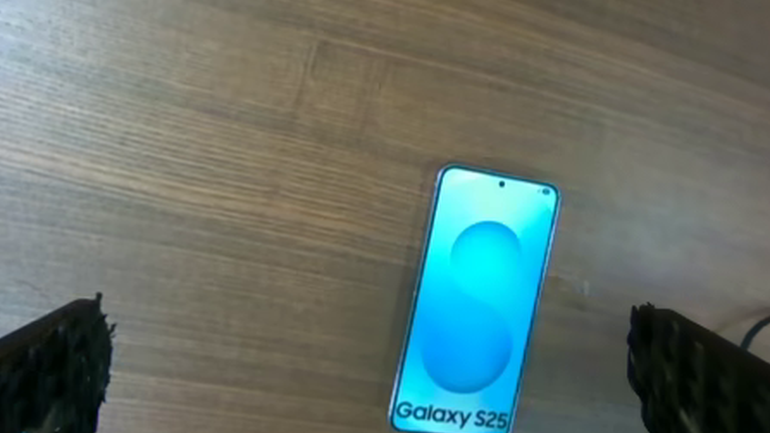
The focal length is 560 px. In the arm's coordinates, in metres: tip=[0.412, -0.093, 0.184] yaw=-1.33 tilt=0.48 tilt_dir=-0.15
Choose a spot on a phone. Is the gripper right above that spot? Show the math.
Phone: at (495, 209)
Where the gripper would land: (305, 193)
Error right in the picture ~ 0.101 m
Error up in the picture ~ -0.009 m
Picture right, in the arm's axes = (cos(yaw), sin(yaw)) = (cos(-1.33), sin(-1.33)) = (0.238, -0.971)
Picture up, in the arm's axes = (-sin(yaw), cos(yaw)) = (0.971, 0.238)
Move = error right * picture right + error up * picture up = 0.101 * (0.238, -0.971) + (-0.009) * (0.971, 0.238) = (0.015, -0.100) m
Target = tip + move = (0.412, -0.093) + (0.015, -0.100) = (0.427, -0.193) m
Length of the move = sqrt(0.015**2 + (-0.100)**2) = 0.101 m
Lined up (within 0.02 m)? 0.101 >= 0.02, so no
